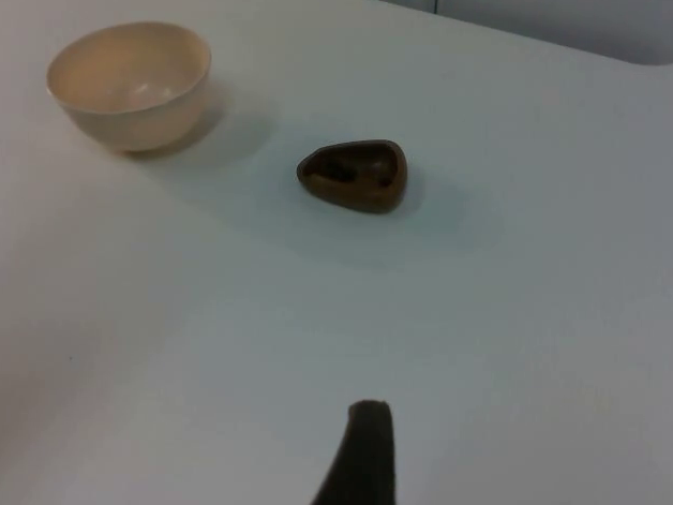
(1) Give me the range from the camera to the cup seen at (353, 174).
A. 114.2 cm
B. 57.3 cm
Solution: B
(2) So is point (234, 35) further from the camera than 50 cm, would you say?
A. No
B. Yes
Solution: B
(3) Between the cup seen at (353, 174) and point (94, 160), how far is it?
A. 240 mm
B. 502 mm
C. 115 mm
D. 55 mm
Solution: A
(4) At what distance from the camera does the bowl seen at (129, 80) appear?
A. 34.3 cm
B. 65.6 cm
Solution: B
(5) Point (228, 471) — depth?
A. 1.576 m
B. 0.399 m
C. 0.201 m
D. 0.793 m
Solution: B
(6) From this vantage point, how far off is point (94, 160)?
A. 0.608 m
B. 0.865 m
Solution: A
